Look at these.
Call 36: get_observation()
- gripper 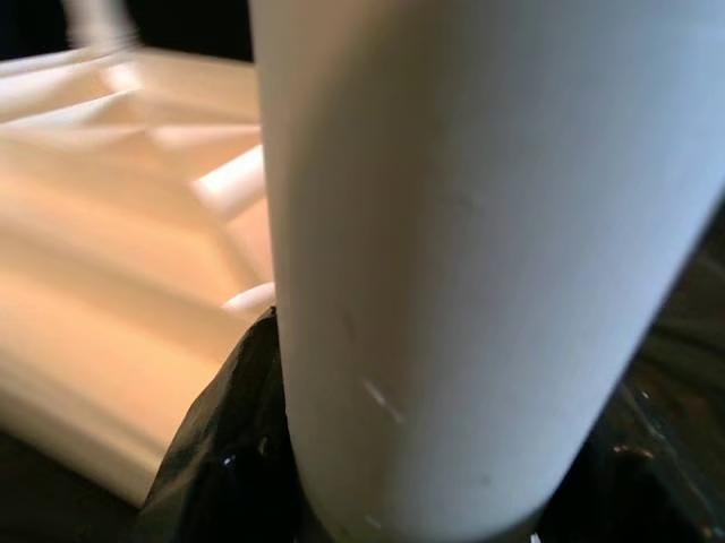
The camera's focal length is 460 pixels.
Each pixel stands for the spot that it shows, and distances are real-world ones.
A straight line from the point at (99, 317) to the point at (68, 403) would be 4.4 cm long.
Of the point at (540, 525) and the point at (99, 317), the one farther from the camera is the point at (99, 317).
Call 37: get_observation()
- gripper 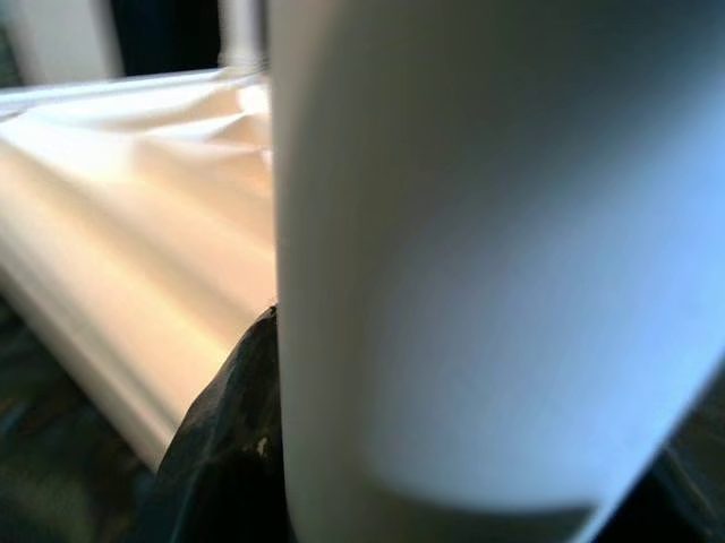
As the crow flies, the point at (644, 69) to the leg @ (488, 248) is 2.2 cm.
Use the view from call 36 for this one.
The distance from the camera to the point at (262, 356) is 6.9 cm.
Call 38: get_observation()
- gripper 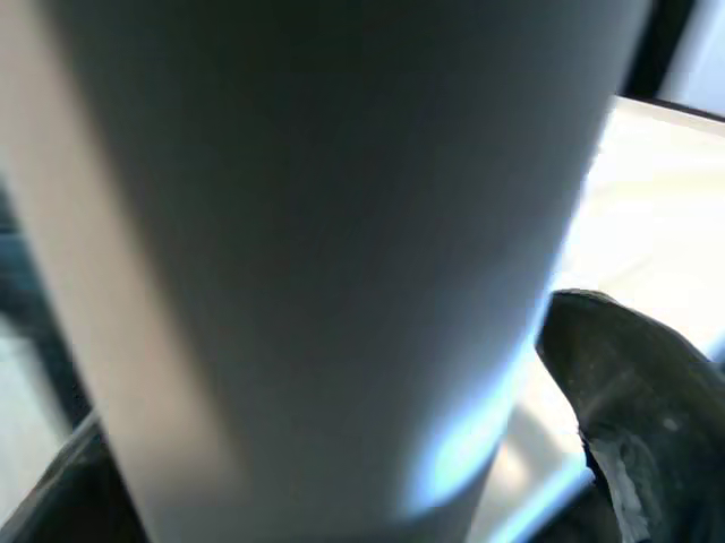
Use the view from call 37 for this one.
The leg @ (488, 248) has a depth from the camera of 4.9 cm.
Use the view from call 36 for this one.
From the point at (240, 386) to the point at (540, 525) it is 4.7 cm.
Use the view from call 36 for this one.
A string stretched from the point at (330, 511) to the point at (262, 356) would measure 2.3 cm.
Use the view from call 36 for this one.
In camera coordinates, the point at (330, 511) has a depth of 6.0 cm.
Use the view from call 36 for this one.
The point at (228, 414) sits 6.1 cm from the camera.
